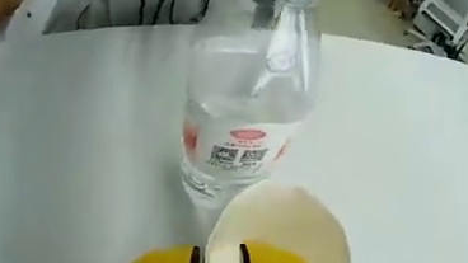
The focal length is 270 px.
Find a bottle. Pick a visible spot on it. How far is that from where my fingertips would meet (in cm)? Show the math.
Where the fingertips would meet: at (234, 233), depth ≈ 12.8 cm
Bottle: at (257, 40), depth ≈ 8.4 cm
Forward = object depth - fingertip depth = 8.4 - 12.8 = -4.4 cm
Right of the fingertips ≈ 0.3 cm
Down from the fingertips ≈ -8.3 cm
Distance = √(forward² + right² + down²) = √((-4.4)² + 0.3² + (-8.3)²) = 9.4 cm
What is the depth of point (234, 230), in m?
0.11
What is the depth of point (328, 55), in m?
0.33
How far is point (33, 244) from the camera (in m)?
0.15
